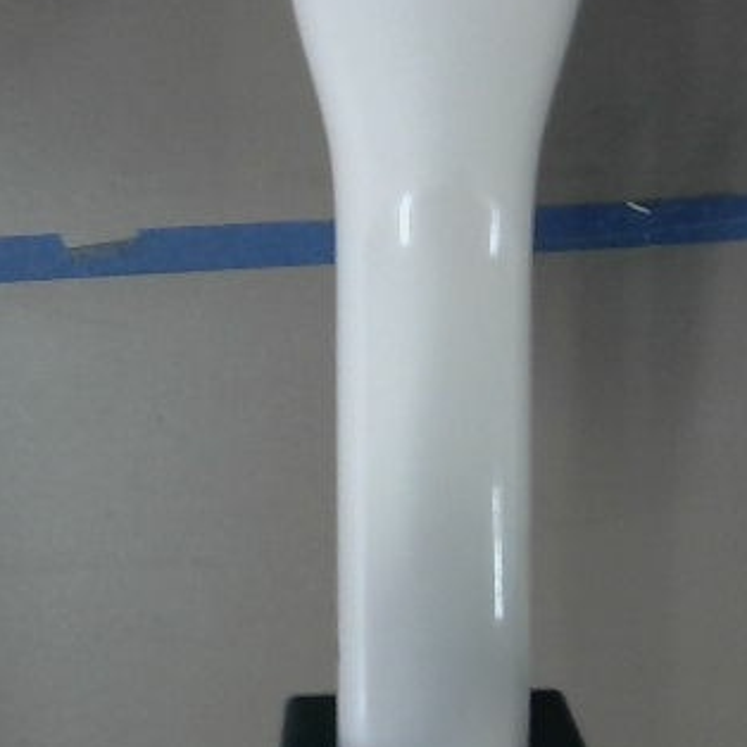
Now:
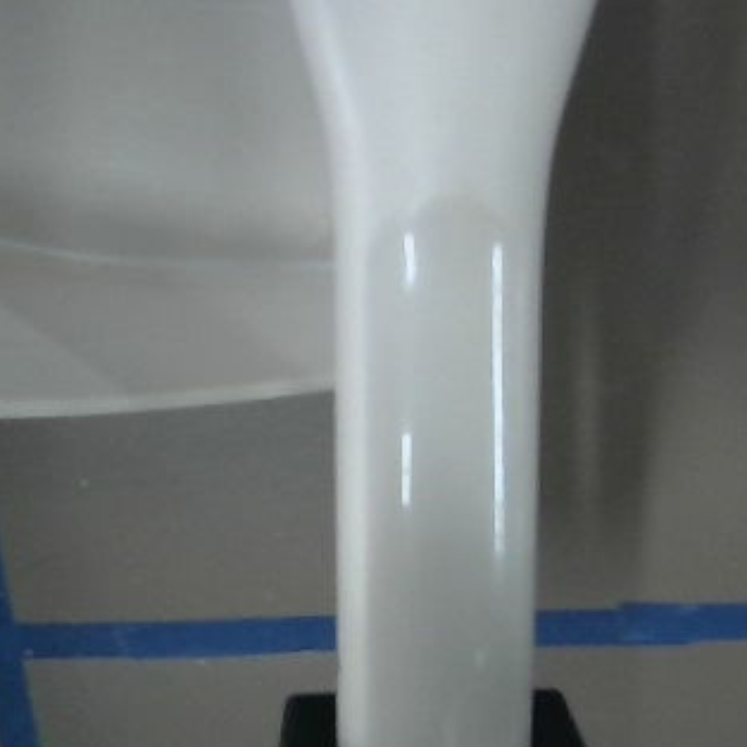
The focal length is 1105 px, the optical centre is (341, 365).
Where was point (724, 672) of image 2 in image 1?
out of view
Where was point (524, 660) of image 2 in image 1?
moved
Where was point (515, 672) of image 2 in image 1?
moved
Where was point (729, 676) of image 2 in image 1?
out of view
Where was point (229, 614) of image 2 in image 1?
out of view
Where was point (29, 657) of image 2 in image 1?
out of view
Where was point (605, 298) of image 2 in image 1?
out of view
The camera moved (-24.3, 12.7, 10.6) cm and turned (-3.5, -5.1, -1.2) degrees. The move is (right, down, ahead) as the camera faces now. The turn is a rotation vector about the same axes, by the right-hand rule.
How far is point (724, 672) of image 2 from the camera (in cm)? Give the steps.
Same point in image 1: out of view, so can't triangulate
Depth ~ 24.1 cm
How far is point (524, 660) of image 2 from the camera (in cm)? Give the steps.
Same point in image 1: it moved, so can't triangulate
Depth ~ 13.3 cm
